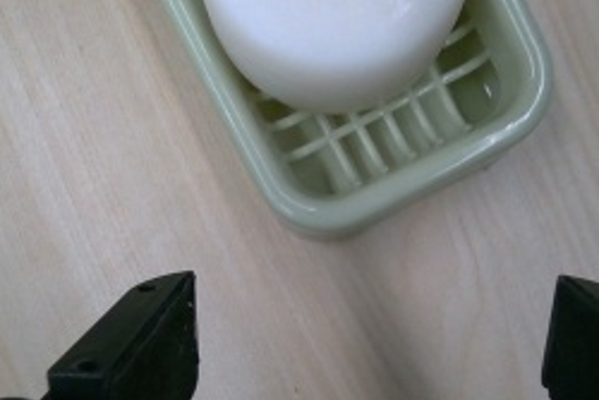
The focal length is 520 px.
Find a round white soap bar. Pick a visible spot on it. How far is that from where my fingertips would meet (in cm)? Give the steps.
Where the fingertips would meet: pixel (361, 295), depth ≈ 11.2 cm
Round white soap bar: pixel (334, 41), depth ≈ 11.5 cm
Ahead = object depth - fingertip depth = 11.5 - 11.2 = 0.3 cm
Right of the fingertips ≈ -0.6 cm
Down from the fingertips ≈ -5.6 cm
Total distance = √(ahead² + right² + down²) = √(0.3² + (-0.6)² + (-5.6)²) = 5.6 cm
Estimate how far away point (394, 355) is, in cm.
17.0
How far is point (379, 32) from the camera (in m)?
0.115
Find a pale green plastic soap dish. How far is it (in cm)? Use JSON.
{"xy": [343, 166], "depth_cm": 15.2}
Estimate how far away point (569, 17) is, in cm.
16.6
